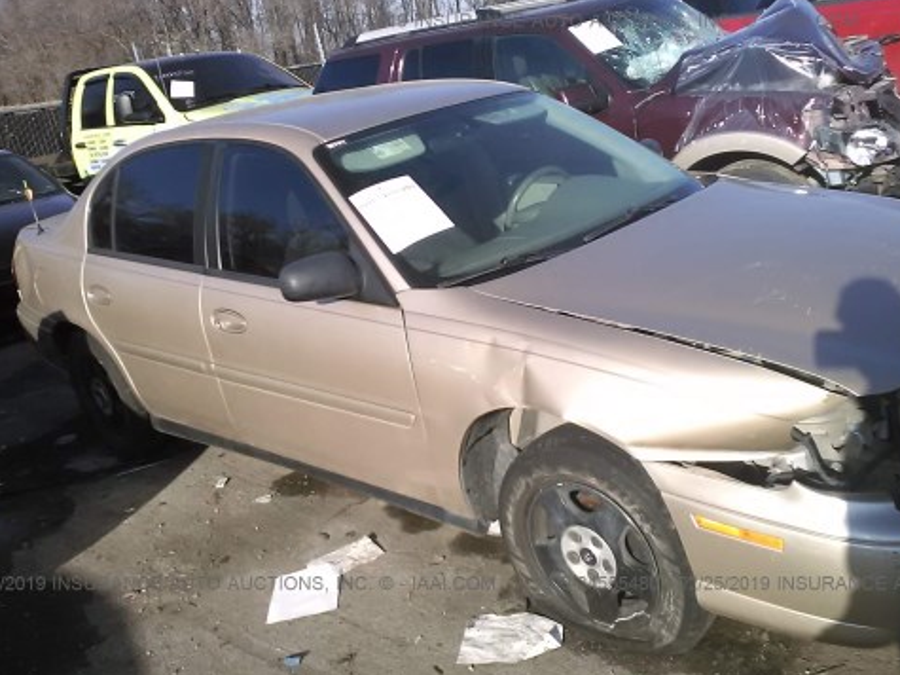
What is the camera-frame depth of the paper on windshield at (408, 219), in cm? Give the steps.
Opposite edges: (349, 197), (454, 226)
True size across the view ≈ 37.8 cm
Size in pixels = √((454 − 349)² + (226 − 197)²) = 109 px
Focal length ≈ 980 px
Distance = focal length × true size / size in pixels = 980 × 37.8 / 109 = 339.9 cm
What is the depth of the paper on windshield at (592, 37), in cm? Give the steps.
Opposite edges: (569, 27), (623, 45)
True size across the view ≈ 38.4 cm
Size in pixels = √((623 − 569)² + (45 − 27)²) = 57 px
Distance = focal length × true size / size in pixels = 980 × 38.4 / 57 = 660.2 cm
